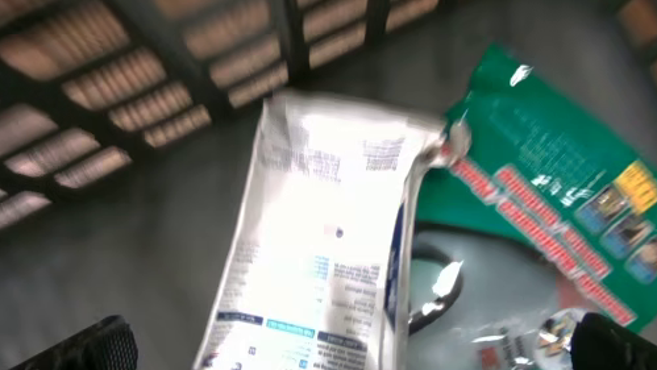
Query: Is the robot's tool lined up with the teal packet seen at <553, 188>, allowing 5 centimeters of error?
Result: no
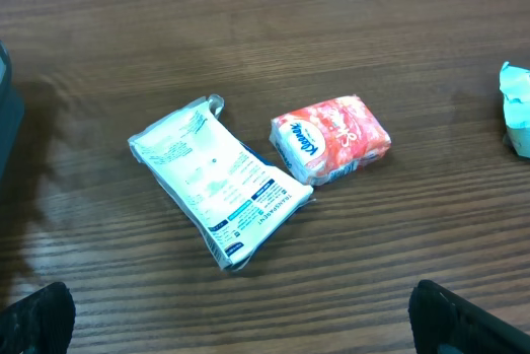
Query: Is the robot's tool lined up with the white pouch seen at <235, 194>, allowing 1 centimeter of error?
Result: no
